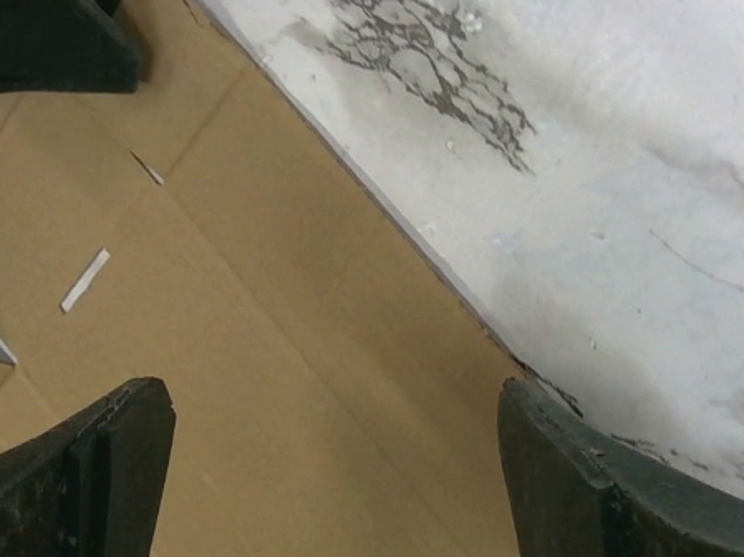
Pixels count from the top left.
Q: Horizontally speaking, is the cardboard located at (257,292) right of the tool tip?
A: no
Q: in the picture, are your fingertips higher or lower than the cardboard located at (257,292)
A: lower
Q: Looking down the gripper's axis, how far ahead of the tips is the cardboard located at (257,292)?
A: 2.2 inches
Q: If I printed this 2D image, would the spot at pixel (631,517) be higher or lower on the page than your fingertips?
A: lower
